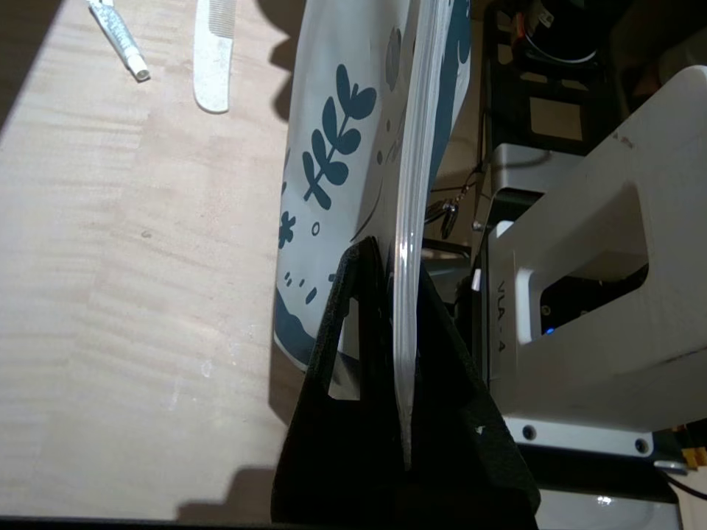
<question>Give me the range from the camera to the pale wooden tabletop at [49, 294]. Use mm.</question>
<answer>Estimated at 251 millimeters.</answer>
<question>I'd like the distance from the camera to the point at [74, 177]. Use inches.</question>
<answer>About 11.0 inches.</answer>
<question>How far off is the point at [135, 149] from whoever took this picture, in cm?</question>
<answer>The camera is 29.4 centimeters from the point at [135, 149].</answer>
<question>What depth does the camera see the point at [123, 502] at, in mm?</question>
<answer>224 millimeters.</answer>
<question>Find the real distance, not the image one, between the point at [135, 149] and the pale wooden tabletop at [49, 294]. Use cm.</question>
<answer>Looks like 10.1 centimeters.</answer>
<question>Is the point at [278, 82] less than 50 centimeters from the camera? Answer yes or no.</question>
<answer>Yes</answer>
